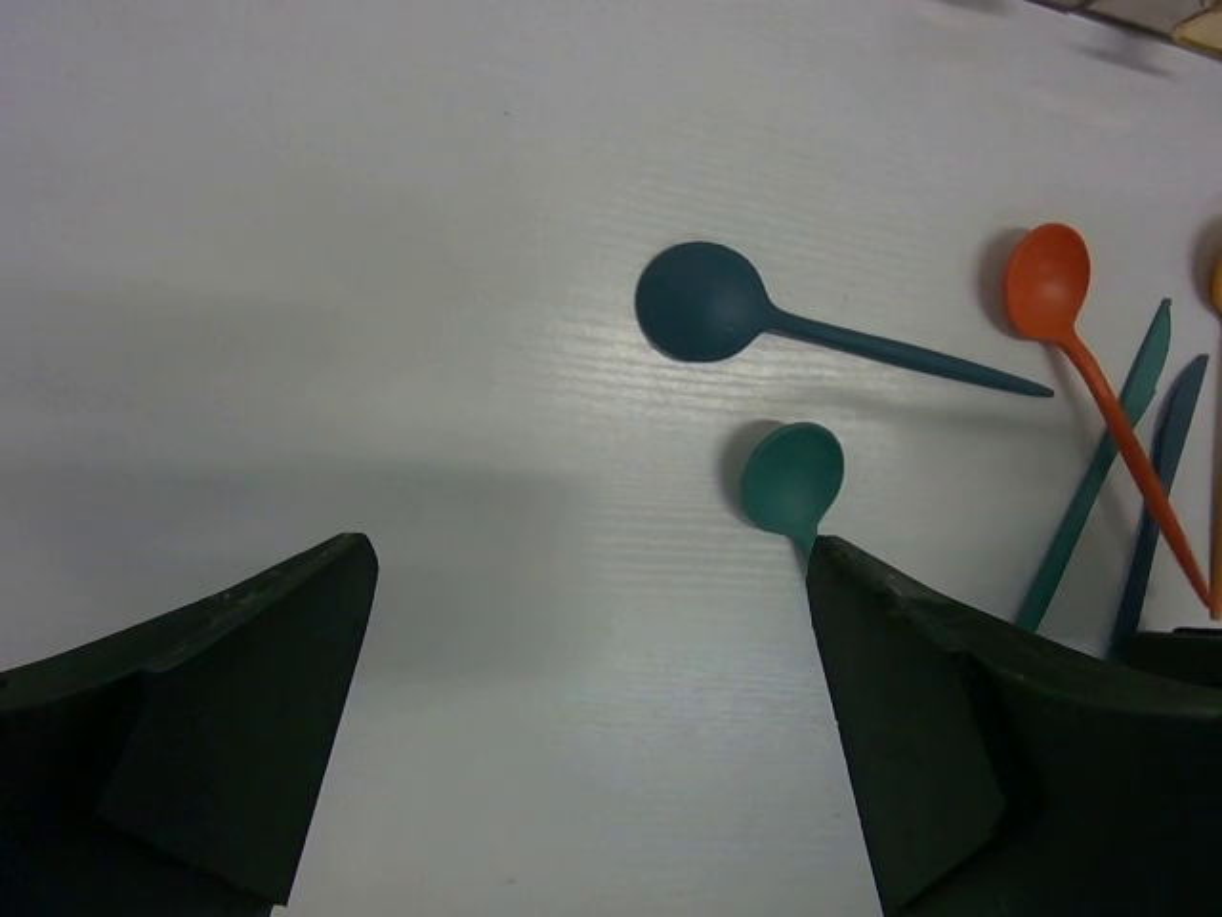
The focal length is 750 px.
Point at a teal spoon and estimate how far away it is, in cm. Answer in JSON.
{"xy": [791, 482], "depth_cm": 27.1}
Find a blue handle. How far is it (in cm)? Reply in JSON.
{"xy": [875, 348], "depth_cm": 28.0}
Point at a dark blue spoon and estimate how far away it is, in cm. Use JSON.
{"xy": [701, 297], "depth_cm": 25.8}
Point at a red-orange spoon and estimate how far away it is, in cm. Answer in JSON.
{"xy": [1051, 262], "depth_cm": 28.2}
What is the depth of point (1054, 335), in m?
0.291
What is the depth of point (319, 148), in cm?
23.4
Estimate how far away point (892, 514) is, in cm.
29.2
